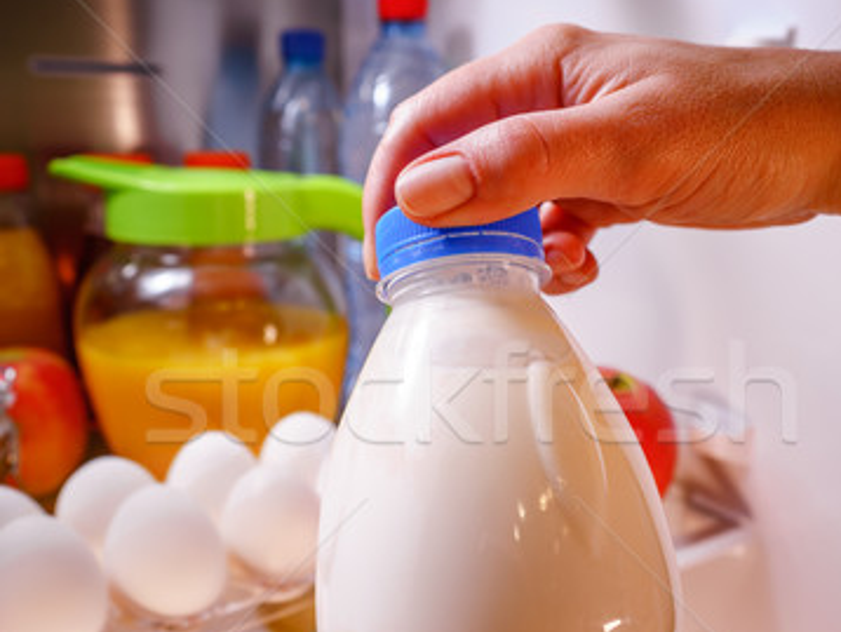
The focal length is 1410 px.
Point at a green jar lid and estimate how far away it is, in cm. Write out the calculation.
Position in the image: (214, 203)
Edges: (50, 170), (360, 212)
Span in the image = √((360 - 50)² + (212 - 170)²) = 313 px
True span ≈ 14.5 cm
Distance = focal length × true span / span in the image = 1410 × 14.5 / 313 = 65.3 cm
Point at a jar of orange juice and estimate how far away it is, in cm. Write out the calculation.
Position in the image: (210, 304)
Edges: (146, 466), (259, 172)
Span in the image = √((259 - 146)² + (466 - 172)²) = 315 px
True span ≈ 15.1 cm
Distance = focal length × true span / span in the image = 1410 × 15.1 / 315 = 67.6 cm
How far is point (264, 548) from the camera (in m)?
0.55
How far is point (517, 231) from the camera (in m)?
0.42
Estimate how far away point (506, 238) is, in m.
0.41
